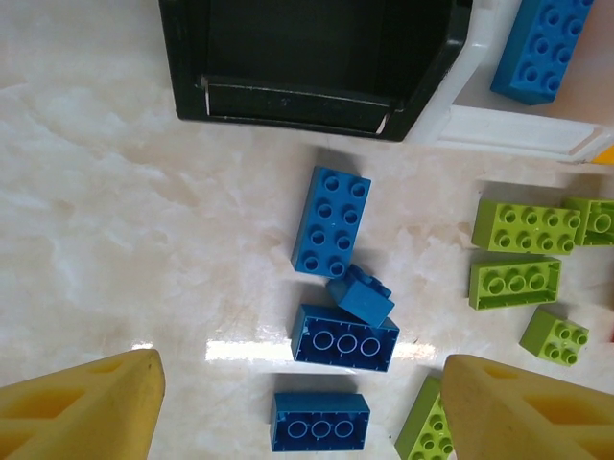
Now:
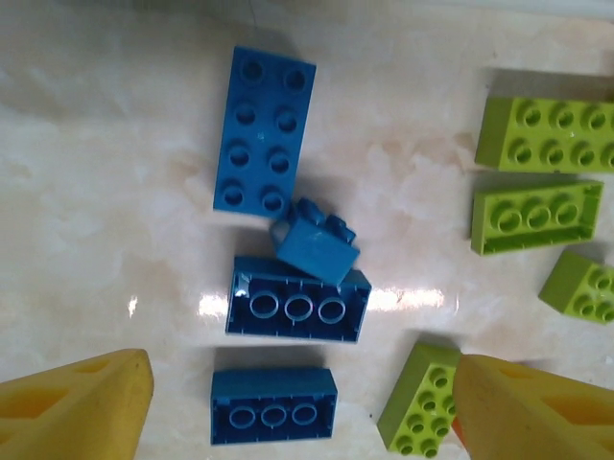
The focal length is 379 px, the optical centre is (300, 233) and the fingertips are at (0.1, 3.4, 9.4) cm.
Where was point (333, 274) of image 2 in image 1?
[375, 319]
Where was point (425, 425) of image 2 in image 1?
[435, 442]
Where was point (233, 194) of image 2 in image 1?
[311, 261]
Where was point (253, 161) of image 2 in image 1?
[327, 240]
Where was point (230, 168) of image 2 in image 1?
[311, 244]
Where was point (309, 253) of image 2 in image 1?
[360, 304]
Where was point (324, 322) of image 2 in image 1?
[364, 355]
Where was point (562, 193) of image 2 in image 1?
[533, 266]
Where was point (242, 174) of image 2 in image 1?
[317, 248]
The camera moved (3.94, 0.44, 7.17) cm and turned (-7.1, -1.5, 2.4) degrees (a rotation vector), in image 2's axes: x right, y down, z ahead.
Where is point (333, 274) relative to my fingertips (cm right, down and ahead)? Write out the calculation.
Match in image 1: (375, 319)
Lens distortion: small
Without the rotation = (375, 319) rotated by (7.1, 1.5, -2.4) degrees = (386, 268)
Parallax in x = 386 - 333 = 53 px
Pixels from centre = 386 - 300 = 86 px
Depth = (focal length * move right - pixels from centre * move ahead) / parallax = (379 * 3.94 - 86 * 7.17) / 53 = (1493.26 - 616.62) / 53 = 876.64 / 53 = 16.5 cm
Right of the camera = (x - centre x) * depth / focal length = (333 - 300) * 16.5 / 379 = 1.4 cm
Down from the camera = (y - centre y) * depth / focal length = (274 - 233) * 16.5 / 379 = 1.8 cm
From the fingertips = (right, down, depth) - fingertips = (1.4, 1.8, 16.5) - (0.1, 3.4, 9.4) = (1.3, -1.6, 7.1) cm
Would closing now pinch that exact spot? no
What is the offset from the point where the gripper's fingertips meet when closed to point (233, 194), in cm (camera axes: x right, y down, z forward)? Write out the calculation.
Match in image 1: (311, 261)
Lens distortion: small
Without the rotation = (311, 261) rotated by (7.1, 1.5, -2.4) degrees = (321, 213)
Parallax in x = 321 - 233 = 88 px
Pixels from centre = 321 - 300 = 21 px
Depth = (focal length * move right - pixels from centre * move ahead) / parallax = (379 * 3.94 - 21 * 7.17) / 88 = (1493.26 - 150.57) / 88 = 1342.69 / 88 = 15.3 cm
Right of the camera = (x - centre x) * depth / focal length = (233 - 300) * 15.3 / 379 = -2.7 cm
Down from the camera = (y - centre y) * depth / focal length = (194 - 233) * 15.3 / 379 = -1.6 cm
From the fingertips = (right, down, depth) - fingertips = (-2.7, -1.6, 15.3) - (0.1, 3.4, 9.4) = (-2.8, -5.0, 5.9) cm
Would closing now pinch that exact spot? no
